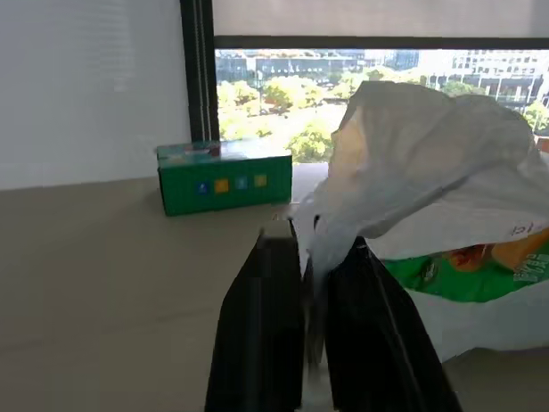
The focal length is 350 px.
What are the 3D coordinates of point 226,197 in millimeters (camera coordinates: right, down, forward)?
(-60, -10, 444)

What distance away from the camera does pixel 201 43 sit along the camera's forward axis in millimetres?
655

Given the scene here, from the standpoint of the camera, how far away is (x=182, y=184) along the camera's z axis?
41.8cm

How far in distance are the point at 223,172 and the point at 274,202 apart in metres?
0.081

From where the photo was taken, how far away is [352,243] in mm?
72

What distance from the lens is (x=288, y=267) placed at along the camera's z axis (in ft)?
0.220

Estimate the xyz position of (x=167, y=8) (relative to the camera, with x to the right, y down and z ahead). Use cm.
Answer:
(-19.7, -36.6, 64.9)

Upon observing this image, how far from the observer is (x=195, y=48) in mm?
657

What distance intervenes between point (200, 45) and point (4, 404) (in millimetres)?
616

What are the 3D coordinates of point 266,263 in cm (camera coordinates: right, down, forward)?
(-0.1, 1.1, 6.8)

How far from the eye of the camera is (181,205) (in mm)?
428

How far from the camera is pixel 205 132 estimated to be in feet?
2.404

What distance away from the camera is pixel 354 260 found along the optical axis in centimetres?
7.0

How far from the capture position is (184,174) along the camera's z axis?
41.6 centimetres
